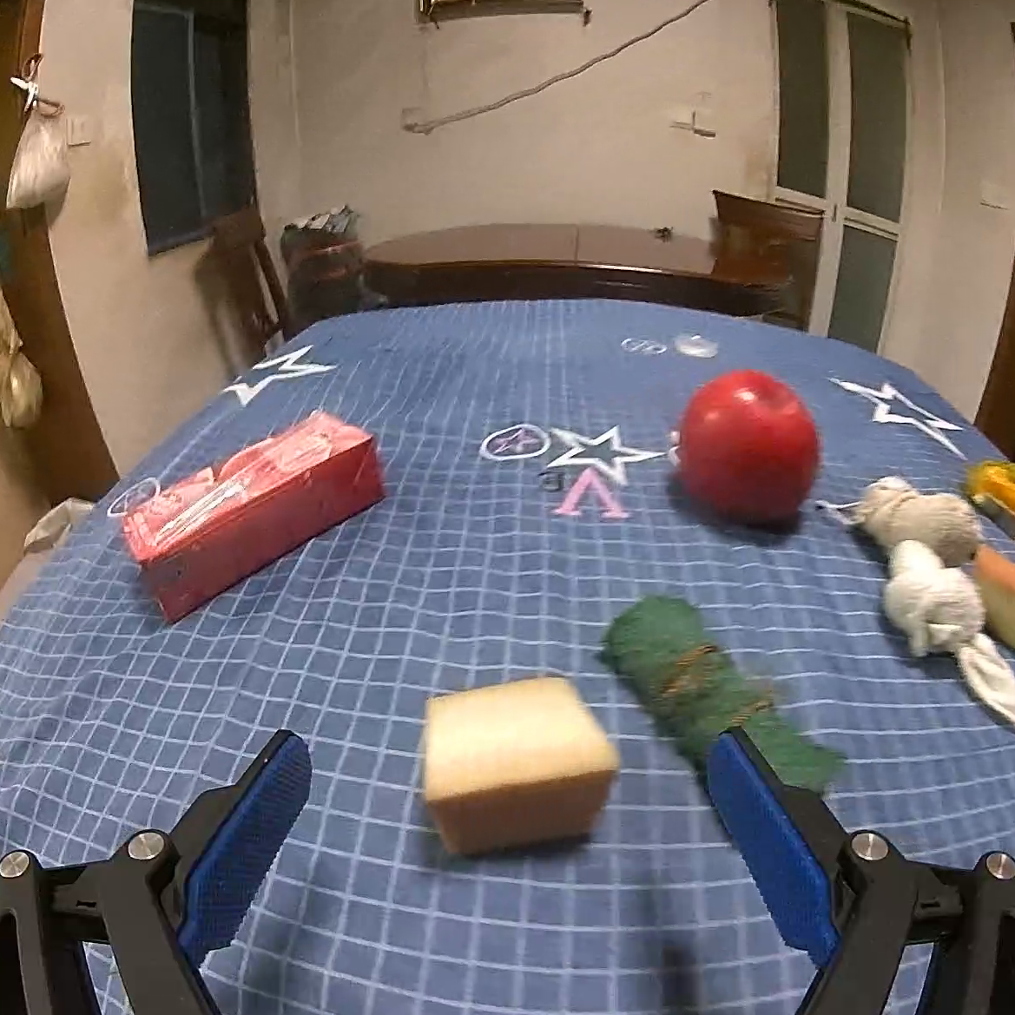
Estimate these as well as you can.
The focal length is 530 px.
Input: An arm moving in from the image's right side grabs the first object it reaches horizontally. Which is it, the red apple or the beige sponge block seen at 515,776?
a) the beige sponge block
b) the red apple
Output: b
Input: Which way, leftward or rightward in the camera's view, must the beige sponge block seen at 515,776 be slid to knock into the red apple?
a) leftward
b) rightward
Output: b
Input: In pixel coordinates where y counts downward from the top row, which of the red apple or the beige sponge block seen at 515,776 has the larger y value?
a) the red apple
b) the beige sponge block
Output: b
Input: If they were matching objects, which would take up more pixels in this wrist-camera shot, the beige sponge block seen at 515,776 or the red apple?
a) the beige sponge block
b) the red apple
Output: a
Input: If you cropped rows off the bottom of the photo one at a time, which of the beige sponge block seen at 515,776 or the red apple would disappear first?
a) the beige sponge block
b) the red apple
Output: a
